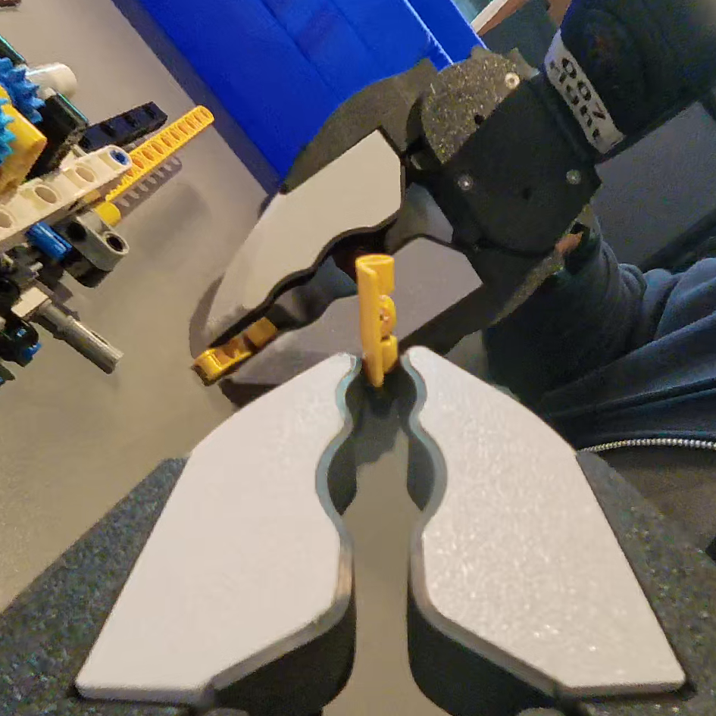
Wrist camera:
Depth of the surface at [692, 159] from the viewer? Around 771 mm
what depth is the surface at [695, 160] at Around 769 mm
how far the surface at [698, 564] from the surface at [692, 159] Around 841 mm
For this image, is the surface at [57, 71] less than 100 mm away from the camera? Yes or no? No
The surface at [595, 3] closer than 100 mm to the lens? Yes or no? No
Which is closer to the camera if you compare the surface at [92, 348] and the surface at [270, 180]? The surface at [92, 348]
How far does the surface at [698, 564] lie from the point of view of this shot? Around 73 mm
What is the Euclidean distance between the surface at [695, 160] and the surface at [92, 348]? Around 814 mm
